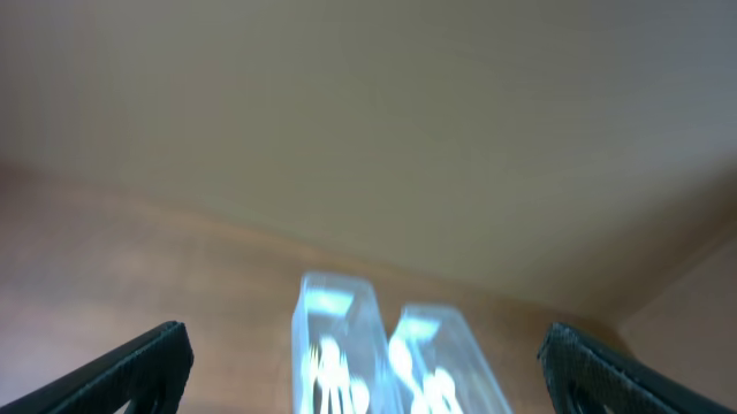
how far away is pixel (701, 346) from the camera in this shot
85.5 cm
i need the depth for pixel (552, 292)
99.1 cm
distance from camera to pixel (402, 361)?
66.8 cm
